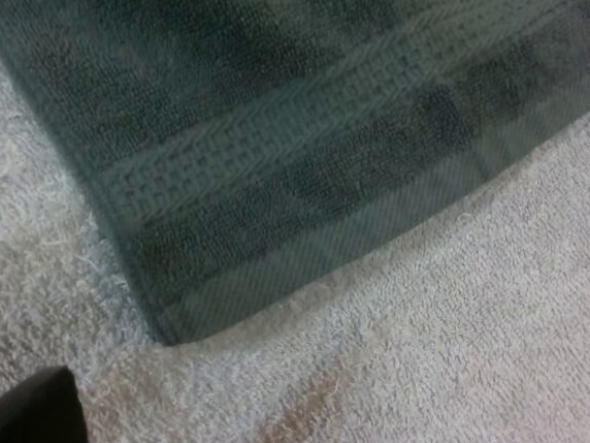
The mat at (429, 364) — depth? Use m. Round it. Answer in a sentence.
I'd say 0.25 m.
Point (425, 245) — depth? Use m. Round it. Answer in a sentence.
I'd say 0.26 m.
Point (443, 310) — depth? Use m. Round it. Answer in a sentence.
I'd say 0.25 m.
Point (138, 263) — depth? Use m. Round it. Answer in a sentence.
I'd say 0.23 m.
Point (393, 342) — depth? Use m. Round it. Answer in a sentence.
I'd say 0.25 m.
Point (135, 437) — depth? Use m. Round it. Answer in a sentence.
I'd say 0.22 m.
